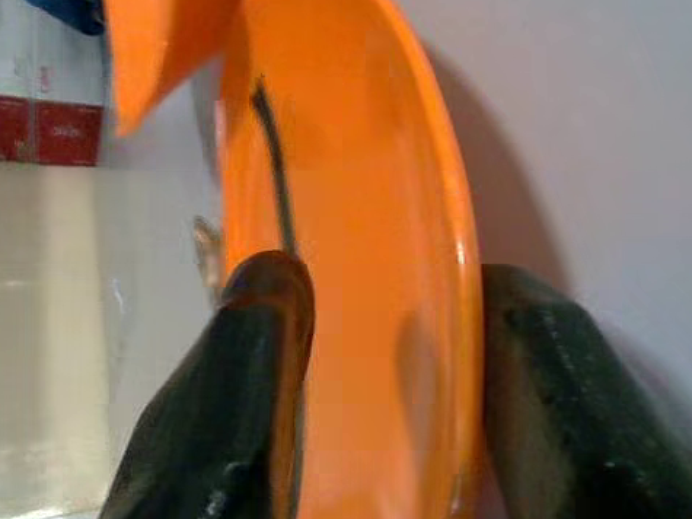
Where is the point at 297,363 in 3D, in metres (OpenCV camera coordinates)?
(-0.006, 0.014, 0.078)

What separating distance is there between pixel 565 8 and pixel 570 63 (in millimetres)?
10

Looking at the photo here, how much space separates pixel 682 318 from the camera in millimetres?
91

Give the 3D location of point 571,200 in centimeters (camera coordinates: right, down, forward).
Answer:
(4.1, -1.1, 10.7)

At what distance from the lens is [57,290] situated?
2.737 feet

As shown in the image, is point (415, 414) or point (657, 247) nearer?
point (657, 247)

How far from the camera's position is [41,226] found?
33.78 inches

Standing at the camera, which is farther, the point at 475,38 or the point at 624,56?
the point at 475,38

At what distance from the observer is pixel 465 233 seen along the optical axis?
8.7 cm

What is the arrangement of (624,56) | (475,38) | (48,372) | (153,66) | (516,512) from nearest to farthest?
(516,512) < (624,56) < (475,38) < (153,66) < (48,372)

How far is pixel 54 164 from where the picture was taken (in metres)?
0.882

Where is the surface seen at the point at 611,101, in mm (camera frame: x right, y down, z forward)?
(45, -27, 99)

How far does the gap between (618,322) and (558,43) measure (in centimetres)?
5.2

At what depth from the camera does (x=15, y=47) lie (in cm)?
80.6

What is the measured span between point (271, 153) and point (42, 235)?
0.748m

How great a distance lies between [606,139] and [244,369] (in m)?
0.073

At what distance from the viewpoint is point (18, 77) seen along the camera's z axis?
79.2cm

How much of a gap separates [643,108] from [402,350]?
0.074m

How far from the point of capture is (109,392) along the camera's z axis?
78.5 centimetres

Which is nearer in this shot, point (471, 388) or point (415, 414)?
point (471, 388)

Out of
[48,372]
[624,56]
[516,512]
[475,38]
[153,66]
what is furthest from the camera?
[48,372]

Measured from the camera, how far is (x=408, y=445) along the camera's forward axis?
0.455 feet
